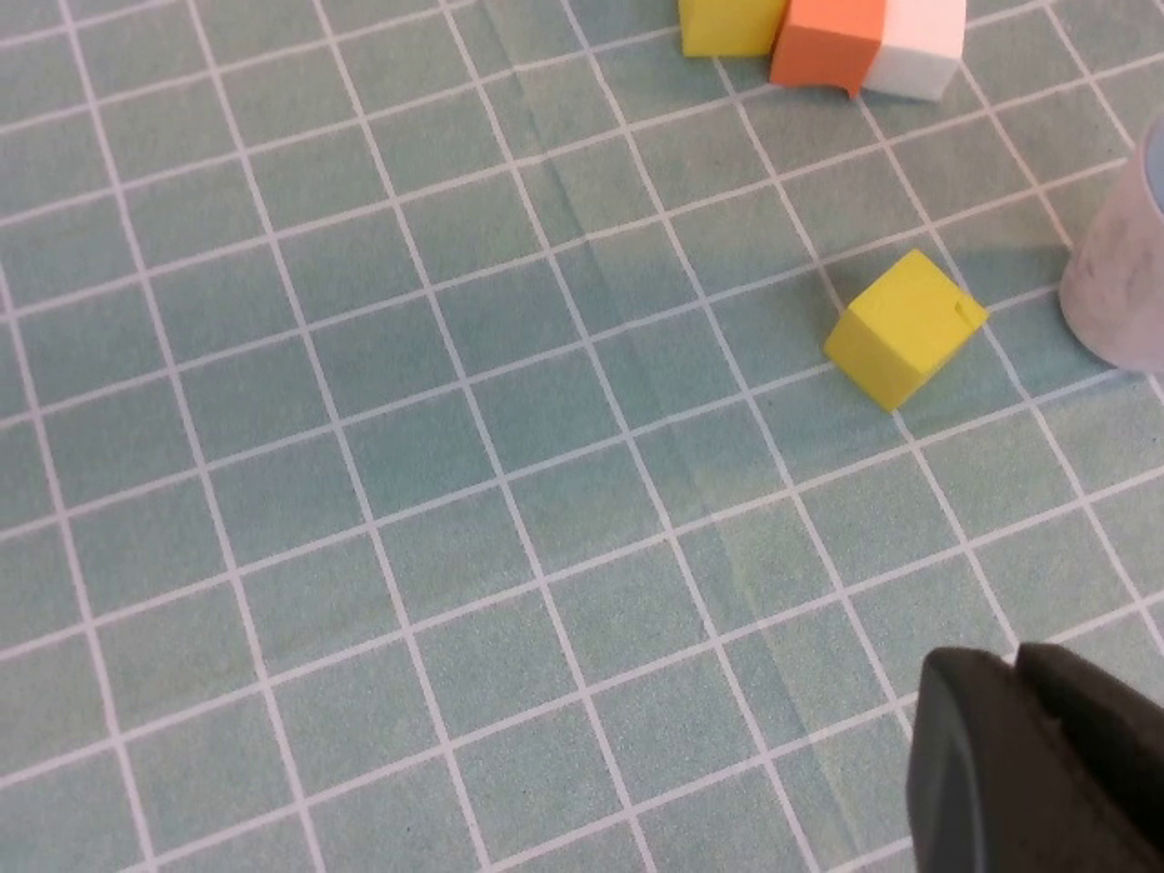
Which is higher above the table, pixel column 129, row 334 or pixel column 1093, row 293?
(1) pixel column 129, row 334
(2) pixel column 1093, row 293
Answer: 2
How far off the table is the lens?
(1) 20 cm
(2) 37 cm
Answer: 2
